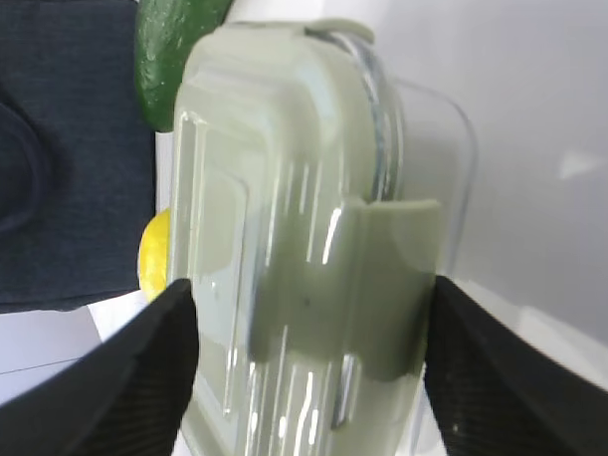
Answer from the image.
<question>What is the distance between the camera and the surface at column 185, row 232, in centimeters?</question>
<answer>15.9 centimeters.</answer>
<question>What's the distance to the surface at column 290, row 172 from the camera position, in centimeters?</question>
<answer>9.7 centimeters.</answer>
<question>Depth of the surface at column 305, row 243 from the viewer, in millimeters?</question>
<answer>99 millimeters.</answer>
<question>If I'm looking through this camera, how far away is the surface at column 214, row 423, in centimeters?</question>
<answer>14.7 centimeters.</answer>
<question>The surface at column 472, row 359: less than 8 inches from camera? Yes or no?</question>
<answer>Yes.</answer>
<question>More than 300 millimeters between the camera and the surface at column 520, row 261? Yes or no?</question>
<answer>No.</answer>
